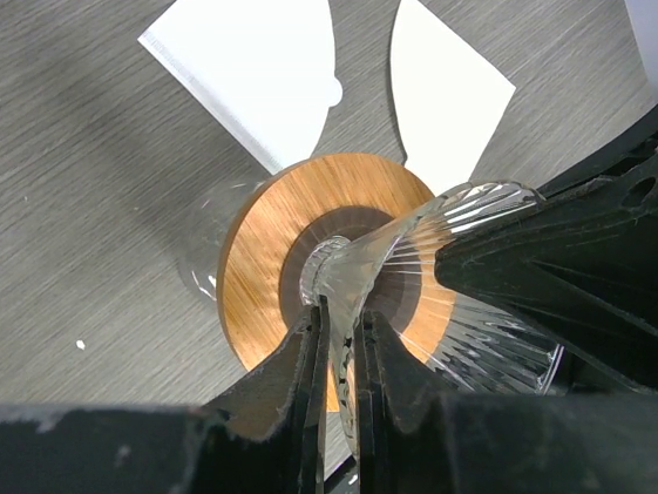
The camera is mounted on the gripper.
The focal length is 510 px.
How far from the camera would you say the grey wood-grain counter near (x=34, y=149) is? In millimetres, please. 269
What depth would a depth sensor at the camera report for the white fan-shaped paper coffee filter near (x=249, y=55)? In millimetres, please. 310
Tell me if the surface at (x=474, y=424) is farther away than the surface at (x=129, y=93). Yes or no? No
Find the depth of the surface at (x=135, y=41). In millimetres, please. 283
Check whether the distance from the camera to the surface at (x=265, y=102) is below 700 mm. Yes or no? Yes
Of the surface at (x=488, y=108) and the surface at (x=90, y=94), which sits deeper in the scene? surface at (x=488, y=108)
